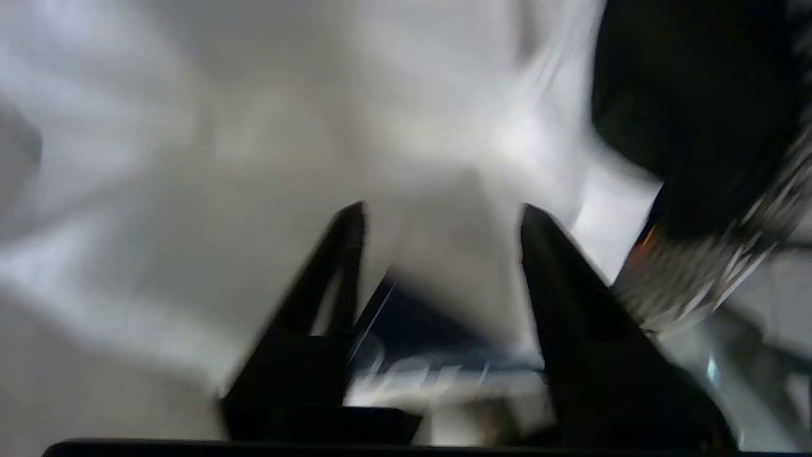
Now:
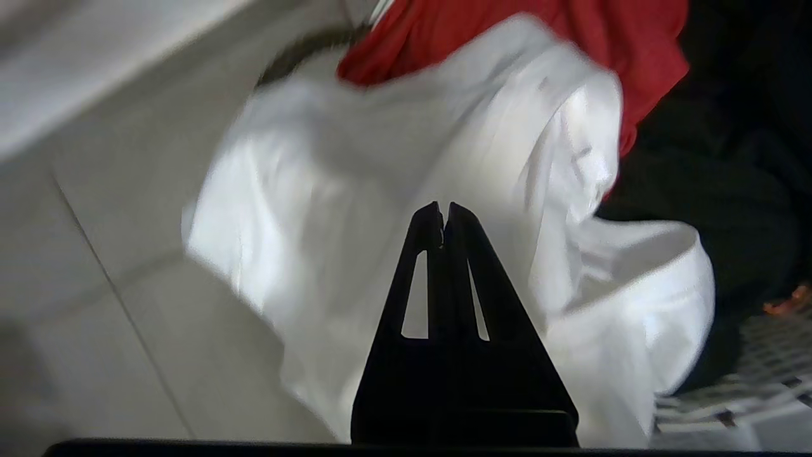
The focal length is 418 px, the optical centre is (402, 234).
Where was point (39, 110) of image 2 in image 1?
out of view
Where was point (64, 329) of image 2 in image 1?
out of view
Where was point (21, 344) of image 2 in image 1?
out of view
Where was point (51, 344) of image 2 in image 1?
out of view
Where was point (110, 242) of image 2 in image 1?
out of view
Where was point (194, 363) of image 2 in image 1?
[24, 355]
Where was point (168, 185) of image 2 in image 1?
out of view
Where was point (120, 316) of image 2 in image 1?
out of view
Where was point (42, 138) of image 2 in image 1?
out of view
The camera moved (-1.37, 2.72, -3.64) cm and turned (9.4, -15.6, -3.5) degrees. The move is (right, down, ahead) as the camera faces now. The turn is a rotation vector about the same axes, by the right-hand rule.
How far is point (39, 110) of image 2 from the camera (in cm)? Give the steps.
In image 1: out of view, so can't triangulate
Depth ≈ 57.0 cm
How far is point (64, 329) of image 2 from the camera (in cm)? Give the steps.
In image 1: out of view, so can't triangulate
Depth ≈ 76.8 cm
